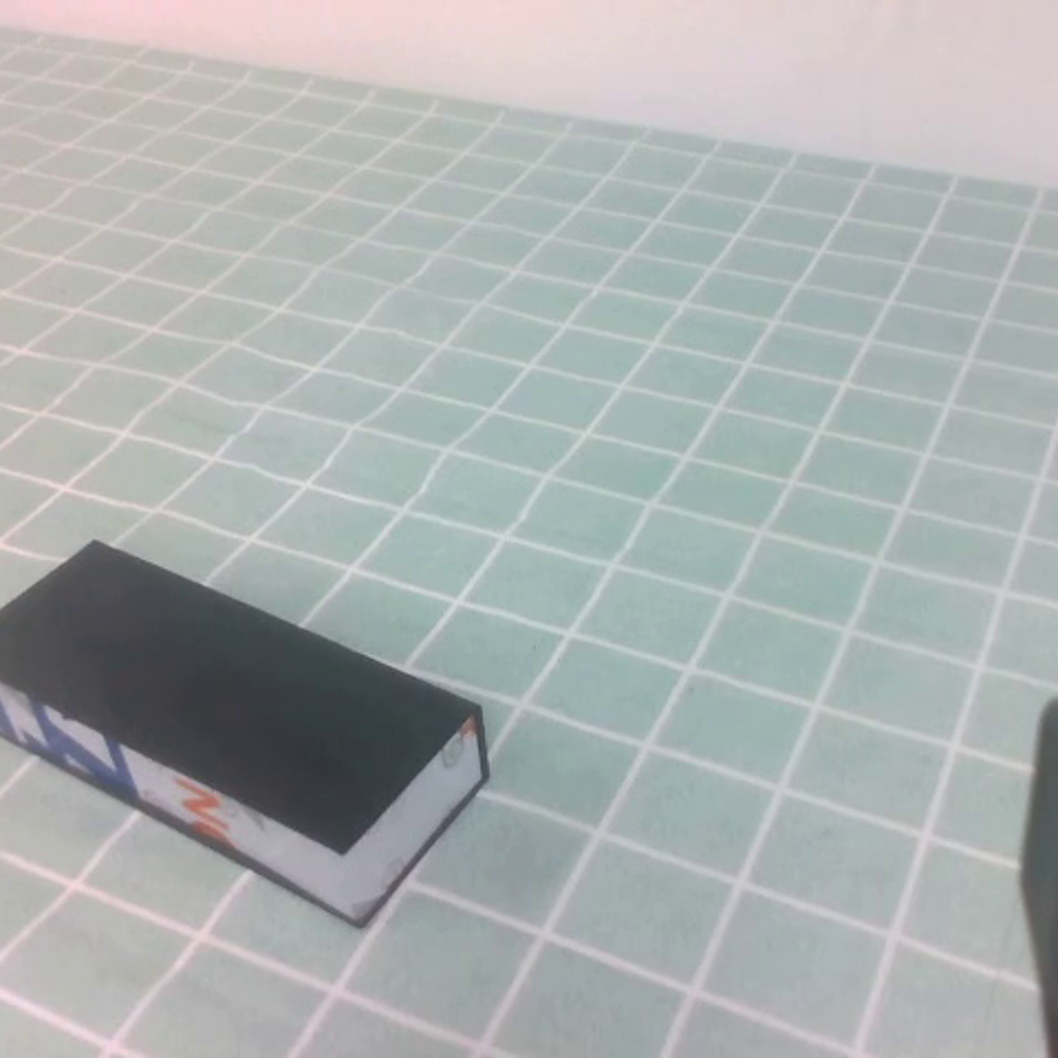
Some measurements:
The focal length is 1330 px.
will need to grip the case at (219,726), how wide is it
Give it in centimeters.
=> I'd estimate 7 centimeters.
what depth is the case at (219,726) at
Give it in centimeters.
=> The depth is 42 centimeters.
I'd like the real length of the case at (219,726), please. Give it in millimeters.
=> Around 168 millimeters, longest side.
